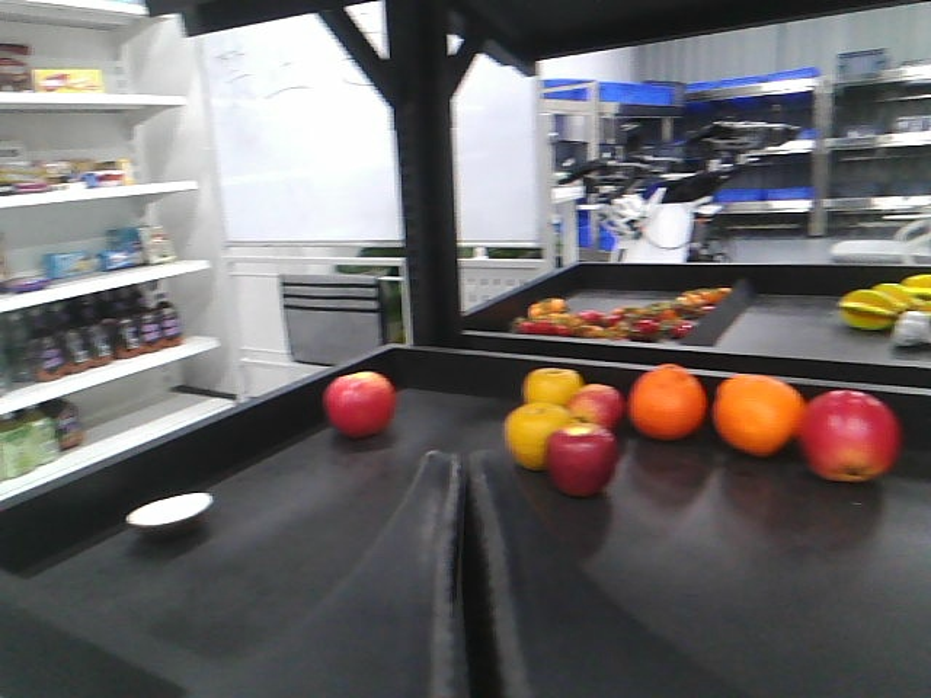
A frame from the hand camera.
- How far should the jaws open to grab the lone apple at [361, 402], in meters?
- 0.097 m.
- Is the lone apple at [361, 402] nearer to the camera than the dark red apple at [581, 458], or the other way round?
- The dark red apple.
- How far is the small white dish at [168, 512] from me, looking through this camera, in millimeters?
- 761 mm.
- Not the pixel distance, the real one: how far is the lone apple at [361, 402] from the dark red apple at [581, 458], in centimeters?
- 33.9 cm.
